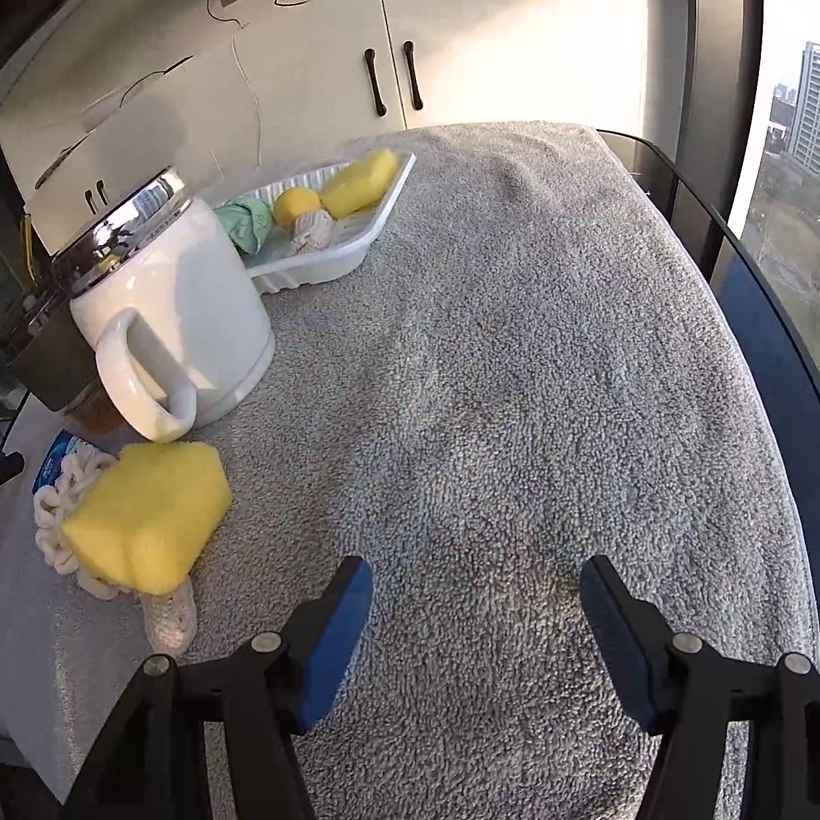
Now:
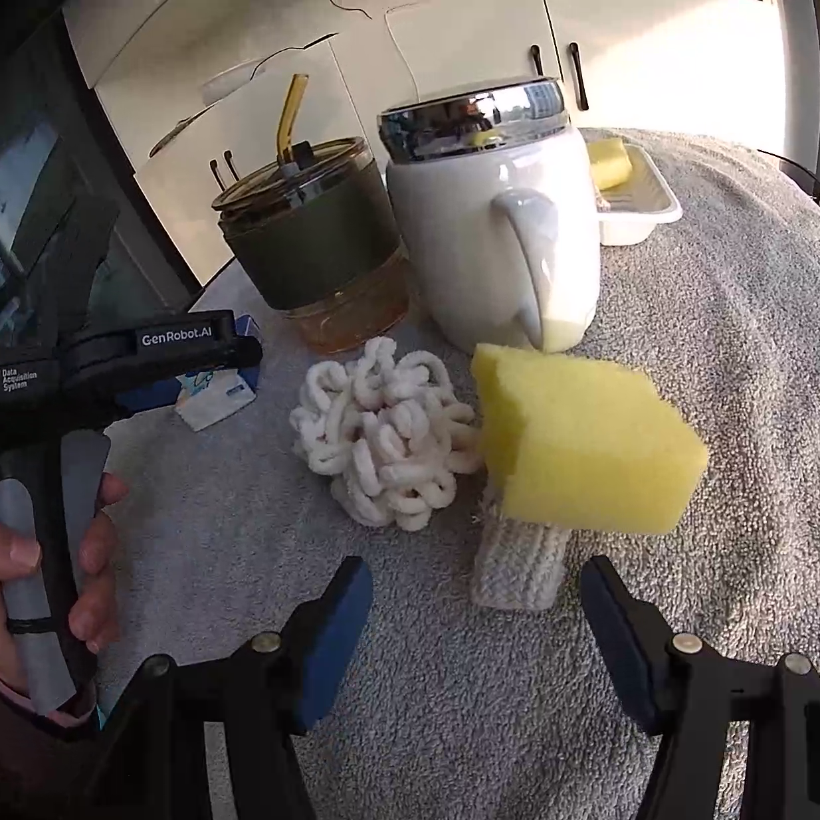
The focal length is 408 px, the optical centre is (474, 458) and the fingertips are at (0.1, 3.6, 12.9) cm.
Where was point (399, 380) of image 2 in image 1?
[81, 490]
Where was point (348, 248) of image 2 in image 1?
[83, 353]
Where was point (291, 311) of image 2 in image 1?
[62, 410]
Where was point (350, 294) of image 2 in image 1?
[95, 389]
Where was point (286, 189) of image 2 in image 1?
[30, 319]
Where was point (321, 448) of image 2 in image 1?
[59, 554]
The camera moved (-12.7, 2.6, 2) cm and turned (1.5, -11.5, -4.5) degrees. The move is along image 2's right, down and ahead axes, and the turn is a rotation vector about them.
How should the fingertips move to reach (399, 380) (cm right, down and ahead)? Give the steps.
Match in image 1: (81, 490)
Lens distortion: too large to triangulate
Estimated depth ~ 14.1 cm
Right of the camera ~ -2.7 cm
Down from the camera ~ -2.8 cm
Offset = (right, down, depth) - fingertips = (-2.7, -2.8, 14.1) - (0.1, 3.6, 12.9) = (-2.8, -6.4, 1.2) cm
Between the fingers? no
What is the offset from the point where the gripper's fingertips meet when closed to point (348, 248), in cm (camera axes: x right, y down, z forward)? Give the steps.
Match in image 1: (83, 353)
Lens distortion: too large to triangulate
Estimated depth ~ 16.5 cm
Right of the camera ~ -5.8 cm
Down from the camera ~ -9.8 cm
Offset = (right, down, depth) - fingertips = (-5.8, -9.8, 16.5) - (0.1, 3.6, 12.9) = (-5.9, -13.4, 3.6) cm
Between the fingers? no
